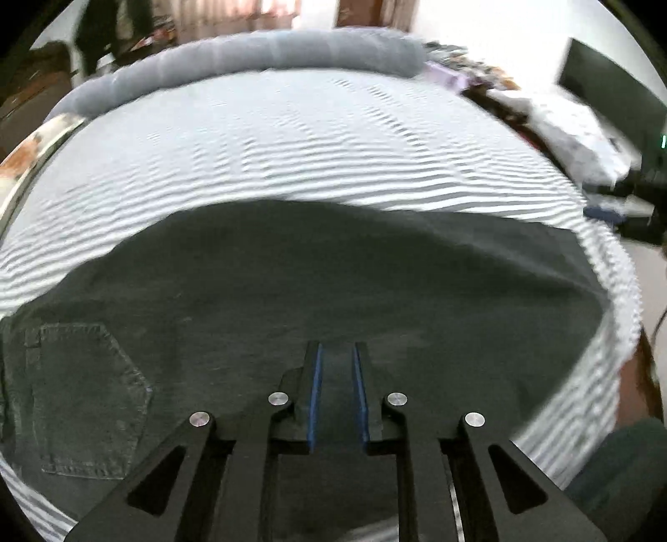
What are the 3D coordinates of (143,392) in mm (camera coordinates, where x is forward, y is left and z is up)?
(111, 114, -66)

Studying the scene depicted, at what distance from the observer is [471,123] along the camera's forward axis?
1.683 ft

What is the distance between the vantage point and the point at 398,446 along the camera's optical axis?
2.46 inches

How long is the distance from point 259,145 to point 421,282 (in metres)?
0.251

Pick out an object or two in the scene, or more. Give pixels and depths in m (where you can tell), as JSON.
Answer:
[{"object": "dark screen", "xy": [605, 84]}, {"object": "dark grey pants", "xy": [292, 284], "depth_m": 0.171}, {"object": "grey-and-white striped bed sheet", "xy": [292, 146], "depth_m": 0.281}, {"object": "long grey bolster", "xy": [250, 58]}]

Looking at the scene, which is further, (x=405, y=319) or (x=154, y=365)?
(x=405, y=319)

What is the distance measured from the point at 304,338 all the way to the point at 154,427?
110 millimetres

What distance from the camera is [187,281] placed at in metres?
0.156

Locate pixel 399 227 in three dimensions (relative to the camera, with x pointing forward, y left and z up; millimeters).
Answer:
(204, -53, 45)

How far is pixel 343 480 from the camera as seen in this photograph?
0.102 meters

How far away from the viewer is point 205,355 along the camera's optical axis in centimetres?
13.4

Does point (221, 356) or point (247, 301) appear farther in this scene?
point (247, 301)

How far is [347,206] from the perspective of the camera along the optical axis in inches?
8.06

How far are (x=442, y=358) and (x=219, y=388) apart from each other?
0.141 metres

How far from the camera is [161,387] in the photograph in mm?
116

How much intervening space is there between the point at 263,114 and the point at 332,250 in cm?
31.4

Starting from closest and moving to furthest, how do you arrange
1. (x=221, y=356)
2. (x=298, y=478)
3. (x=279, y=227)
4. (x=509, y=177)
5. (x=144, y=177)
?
(x=298, y=478)
(x=221, y=356)
(x=279, y=227)
(x=144, y=177)
(x=509, y=177)

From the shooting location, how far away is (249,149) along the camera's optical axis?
26.8cm
